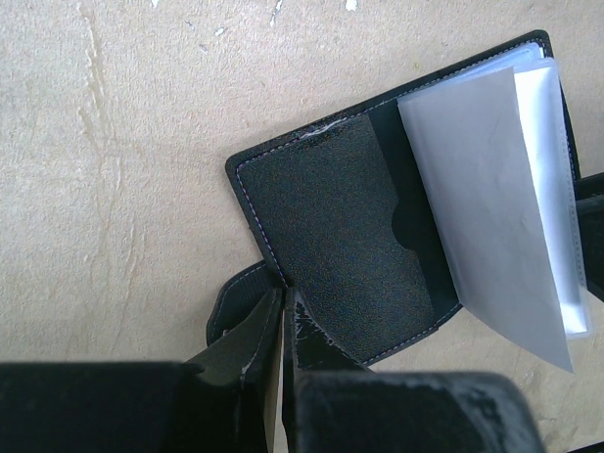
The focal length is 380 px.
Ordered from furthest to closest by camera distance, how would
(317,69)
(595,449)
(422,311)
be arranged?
(595,449) → (422,311) → (317,69)

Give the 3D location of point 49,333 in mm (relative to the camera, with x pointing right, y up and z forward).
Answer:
(-88, -37, 131)

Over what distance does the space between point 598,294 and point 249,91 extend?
0.141 meters

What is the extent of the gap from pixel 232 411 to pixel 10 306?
0.121 meters

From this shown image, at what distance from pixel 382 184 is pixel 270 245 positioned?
0.171ft

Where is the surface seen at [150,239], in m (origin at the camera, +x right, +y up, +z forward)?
(-0.055, -0.005, 0.138)

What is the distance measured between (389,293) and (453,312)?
0.121 ft

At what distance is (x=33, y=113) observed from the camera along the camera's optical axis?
0.123 metres

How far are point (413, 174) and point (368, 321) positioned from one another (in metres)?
0.066

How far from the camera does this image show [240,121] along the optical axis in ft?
0.467

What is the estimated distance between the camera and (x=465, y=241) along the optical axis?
0.493 feet

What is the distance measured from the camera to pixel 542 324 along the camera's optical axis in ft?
0.420

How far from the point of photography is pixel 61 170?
0.127 m

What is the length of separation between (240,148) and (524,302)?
0.117 m

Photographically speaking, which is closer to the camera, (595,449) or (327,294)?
(327,294)

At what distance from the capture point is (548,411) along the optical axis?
0.209m

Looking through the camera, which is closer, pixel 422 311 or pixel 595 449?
pixel 422 311

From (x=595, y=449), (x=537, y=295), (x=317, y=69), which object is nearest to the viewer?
(x=537, y=295)

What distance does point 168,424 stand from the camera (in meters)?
0.030

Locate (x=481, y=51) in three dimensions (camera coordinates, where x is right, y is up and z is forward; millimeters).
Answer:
(80, 78, 169)

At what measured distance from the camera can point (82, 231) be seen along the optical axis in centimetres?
13.1

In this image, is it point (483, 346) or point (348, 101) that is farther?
point (483, 346)

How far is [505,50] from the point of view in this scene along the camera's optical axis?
0.170 m
